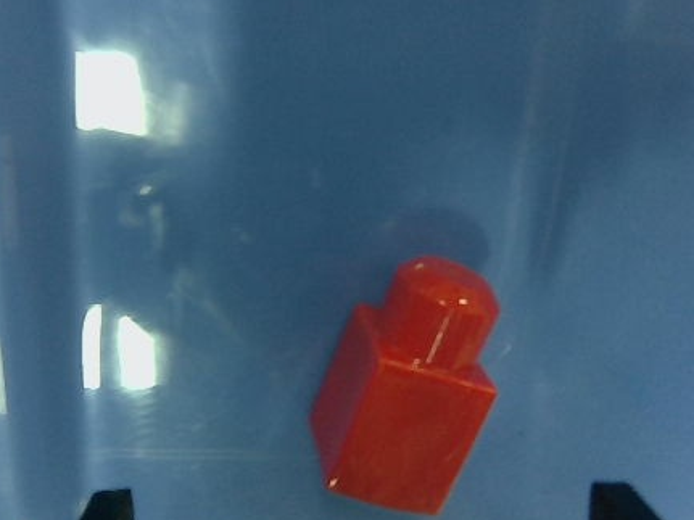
Question: What's the range from the camera to the point at 4,185? Answer in a sentence.
Answer: The camera sees the point at 4,185 at a depth of 17.0 cm.

Question: Along the viewing direction, how far away is the point at 667,92? Tell me briefly.
Answer: The point at 667,92 is at a depth of 20.4 cm.

Question: In this image, which is closer: the point at 672,298 or the point at 464,401? Answer in a sentence.
Answer: Comparing the point at 672,298 with the point at 464,401, the nearer to the camera is the point at 464,401.

Question: camera to the point at 208,226 distance pls
Answer in a sentence.
Answer: From the viewpoint of this photo, the point at 208,226 is 20.0 cm away.

Question: Please determine whether the point at 28,152 is closer to the camera than the point at 108,321.
Answer: yep

Question: So how far is the point at 108,321 from the point at 464,401? Answer in a sentence.
Answer: Taking depth into account, the point at 108,321 and the point at 464,401 are 9.8 cm apart.

